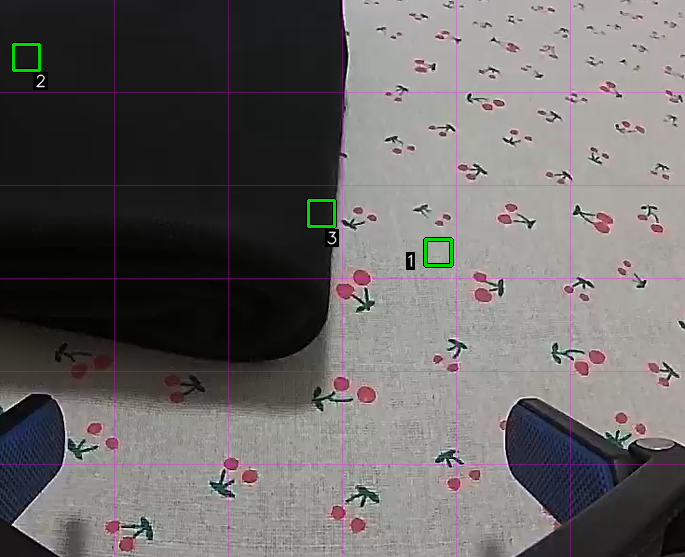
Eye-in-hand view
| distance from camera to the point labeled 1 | 25.4 cm |
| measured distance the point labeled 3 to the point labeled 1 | 6.4 cm |
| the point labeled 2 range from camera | 22.7 cm |
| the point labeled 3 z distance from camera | 20.7 cm |
